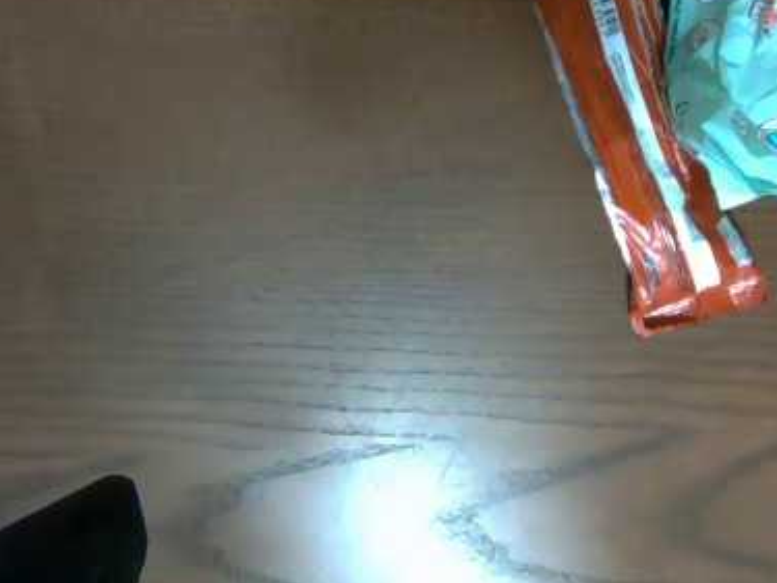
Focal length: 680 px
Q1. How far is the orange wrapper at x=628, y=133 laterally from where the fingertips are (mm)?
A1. right: 56 mm

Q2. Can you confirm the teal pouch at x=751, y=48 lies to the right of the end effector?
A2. yes

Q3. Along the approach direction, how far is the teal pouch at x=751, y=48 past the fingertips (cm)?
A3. approximately 15.1 cm

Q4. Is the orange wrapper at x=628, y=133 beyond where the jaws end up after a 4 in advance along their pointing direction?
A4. yes

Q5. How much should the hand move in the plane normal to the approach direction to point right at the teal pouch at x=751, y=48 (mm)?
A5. right: 90 mm, up: 44 mm

